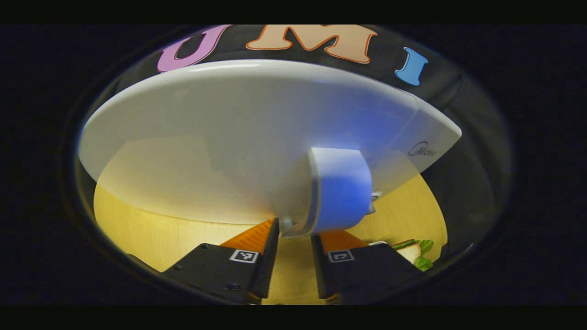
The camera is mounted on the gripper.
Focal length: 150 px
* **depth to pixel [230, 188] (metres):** 0.09
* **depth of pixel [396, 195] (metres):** 0.31
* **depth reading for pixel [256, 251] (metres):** 0.08
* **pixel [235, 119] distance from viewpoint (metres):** 0.05
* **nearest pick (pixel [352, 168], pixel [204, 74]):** pixel [204, 74]
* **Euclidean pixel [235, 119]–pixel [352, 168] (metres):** 0.05
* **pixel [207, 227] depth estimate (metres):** 0.19
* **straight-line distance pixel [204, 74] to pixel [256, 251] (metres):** 0.11
